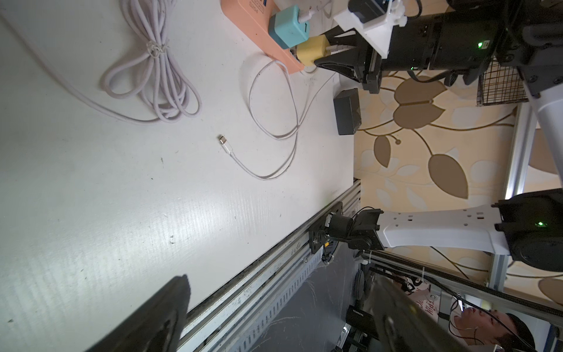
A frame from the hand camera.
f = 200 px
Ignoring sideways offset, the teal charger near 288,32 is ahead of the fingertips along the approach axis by 264 millimetres.
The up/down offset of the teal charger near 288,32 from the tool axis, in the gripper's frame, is 131 millimetres up.
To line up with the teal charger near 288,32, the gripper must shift right.
